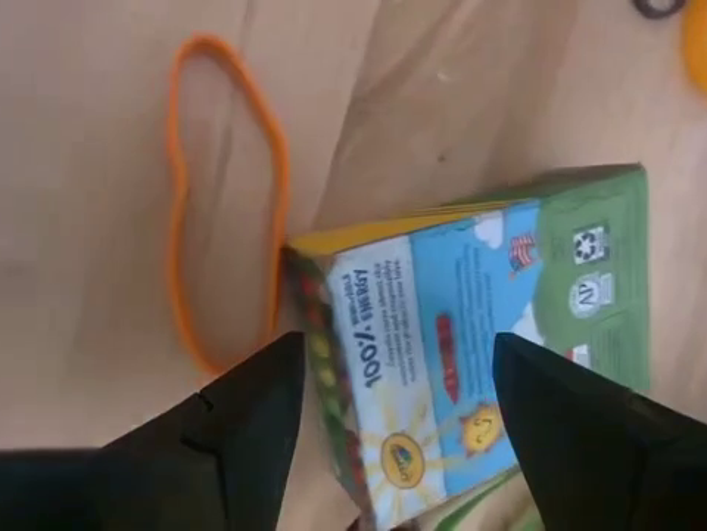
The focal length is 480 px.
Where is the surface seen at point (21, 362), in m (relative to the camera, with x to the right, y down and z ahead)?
(-0.070, 0.020, 0.102)

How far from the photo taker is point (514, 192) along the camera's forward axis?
5.27 inches

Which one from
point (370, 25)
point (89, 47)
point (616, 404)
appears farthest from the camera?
point (370, 25)

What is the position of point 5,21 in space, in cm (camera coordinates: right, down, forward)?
(-6.6, -4.6, 9.1)

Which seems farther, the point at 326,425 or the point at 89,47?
the point at 326,425

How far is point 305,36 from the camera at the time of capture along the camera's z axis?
113 millimetres

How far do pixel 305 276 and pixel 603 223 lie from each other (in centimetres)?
8.0

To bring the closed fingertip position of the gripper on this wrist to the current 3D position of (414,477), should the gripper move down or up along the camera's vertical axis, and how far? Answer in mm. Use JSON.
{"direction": "down", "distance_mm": 31}

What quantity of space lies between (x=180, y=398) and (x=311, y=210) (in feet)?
0.18

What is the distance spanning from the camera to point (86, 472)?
0.04 m

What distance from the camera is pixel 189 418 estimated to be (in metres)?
0.07

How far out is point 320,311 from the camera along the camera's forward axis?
10.5cm

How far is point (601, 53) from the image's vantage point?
149 millimetres

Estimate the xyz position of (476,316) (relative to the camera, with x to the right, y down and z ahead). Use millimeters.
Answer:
(29, 12, 113)

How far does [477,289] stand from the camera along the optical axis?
11.2 cm

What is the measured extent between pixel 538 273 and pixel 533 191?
0.02 metres

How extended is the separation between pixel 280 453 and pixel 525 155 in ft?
0.36

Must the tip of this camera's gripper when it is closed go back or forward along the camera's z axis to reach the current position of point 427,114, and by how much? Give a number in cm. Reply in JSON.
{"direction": "forward", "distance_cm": 2.0}

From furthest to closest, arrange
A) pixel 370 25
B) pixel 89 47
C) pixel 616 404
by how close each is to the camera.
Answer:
1. pixel 370 25
2. pixel 89 47
3. pixel 616 404

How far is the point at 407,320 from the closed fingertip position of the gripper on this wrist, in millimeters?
8

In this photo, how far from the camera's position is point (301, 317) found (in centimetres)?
11.9

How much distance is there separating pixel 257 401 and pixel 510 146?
0.11 meters

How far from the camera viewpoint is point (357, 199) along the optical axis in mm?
125

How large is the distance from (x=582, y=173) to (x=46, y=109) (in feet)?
0.46

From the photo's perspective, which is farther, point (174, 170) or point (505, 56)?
point (505, 56)

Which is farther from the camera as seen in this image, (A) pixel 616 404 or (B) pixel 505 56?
(B) pixel 505 56

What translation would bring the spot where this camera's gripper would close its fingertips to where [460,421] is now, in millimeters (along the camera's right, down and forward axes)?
(14, 19, 8)
